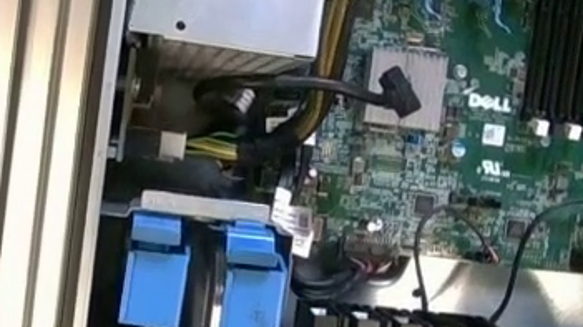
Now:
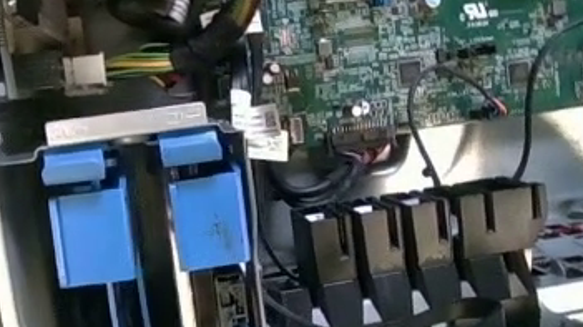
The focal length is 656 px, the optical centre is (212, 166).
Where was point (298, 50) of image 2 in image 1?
[335, 161]
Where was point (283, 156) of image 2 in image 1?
[305, 253]
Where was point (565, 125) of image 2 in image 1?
[544, 283]
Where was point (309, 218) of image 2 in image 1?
[314, 311]
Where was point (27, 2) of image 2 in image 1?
[147, 86]
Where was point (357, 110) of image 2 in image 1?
[372, 226]
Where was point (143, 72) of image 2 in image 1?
[212, 156]
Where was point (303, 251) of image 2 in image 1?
out of view
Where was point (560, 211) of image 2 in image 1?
out of view
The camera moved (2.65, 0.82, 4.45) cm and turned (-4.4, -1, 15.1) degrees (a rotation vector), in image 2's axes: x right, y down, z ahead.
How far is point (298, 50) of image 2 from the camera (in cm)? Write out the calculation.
Same point in image 1: (335, 161)
Lens distortion: small
Corrected for the turn = (335, 161) rotated by (4.4, 1, -15.1) degrees = (335, 77)
Shift in x = 335 − 298 = 37 px
Pixels from centre = 335 − 212 = 123 px
Depth = (focal length × move right − pixels from centre × move ahead) / shift = (656 × 2.65 − 123 × 4.45) / 37 = (1738.4 − 547.35) / 37 = 1191.05 / 37 = 32.2 cm
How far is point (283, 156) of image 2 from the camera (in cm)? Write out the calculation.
Same point in image 1: (305, 253)
Lens distortion: small
Corrected for the turn = (305, 253) rotated by (4.4, 1, -15.1) degrees = (329, 174)
Shift in x = 329 − 283 = 46 px
Pixels from centre = 329 − 212 = 117 px
Depth = (focal length × move right − pixels from centre × move ahead) / shift = (656 × 2.65 − 117 × 4.45) / 46 = (1738.4 − 520.65) / 46 = 1217.75 / 46 = 26.5 cm
